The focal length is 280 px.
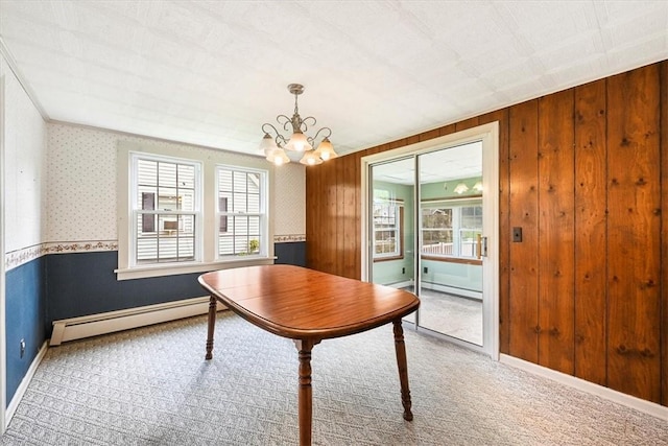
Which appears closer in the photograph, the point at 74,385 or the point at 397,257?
the point at 74,385

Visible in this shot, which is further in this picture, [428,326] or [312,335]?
[428,326]

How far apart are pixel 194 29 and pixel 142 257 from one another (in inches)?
116

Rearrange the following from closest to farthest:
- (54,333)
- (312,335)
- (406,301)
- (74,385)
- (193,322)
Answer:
(312,335) < (406,301) < (74,385) < (54,333) < (193,322)

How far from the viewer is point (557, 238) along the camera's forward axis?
7.20ft

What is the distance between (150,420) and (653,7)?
11.4 ft

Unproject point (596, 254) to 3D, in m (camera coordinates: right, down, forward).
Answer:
(1.86, 0.22, 2.02)

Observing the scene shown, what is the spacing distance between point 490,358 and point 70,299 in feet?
13.7

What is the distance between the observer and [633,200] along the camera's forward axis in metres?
1.87

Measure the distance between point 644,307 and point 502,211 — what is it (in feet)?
3.51

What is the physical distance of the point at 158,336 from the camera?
3.02 m

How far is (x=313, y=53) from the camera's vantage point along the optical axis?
1698 mm

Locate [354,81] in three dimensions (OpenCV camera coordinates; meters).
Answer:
(0.15, -1.02, 2.05)

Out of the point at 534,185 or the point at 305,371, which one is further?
the point at 534,185

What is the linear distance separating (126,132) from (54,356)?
2.32 meters

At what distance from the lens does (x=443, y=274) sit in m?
4.10

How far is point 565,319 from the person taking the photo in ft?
7.11

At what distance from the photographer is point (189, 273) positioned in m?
3.68

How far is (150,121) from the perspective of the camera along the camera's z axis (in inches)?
113

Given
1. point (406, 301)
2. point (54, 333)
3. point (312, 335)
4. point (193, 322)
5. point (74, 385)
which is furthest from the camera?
point (193, 322)

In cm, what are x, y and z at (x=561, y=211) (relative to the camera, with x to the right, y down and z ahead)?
(174, -9, 218)

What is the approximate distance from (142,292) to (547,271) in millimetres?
4128

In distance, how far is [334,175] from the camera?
428cm
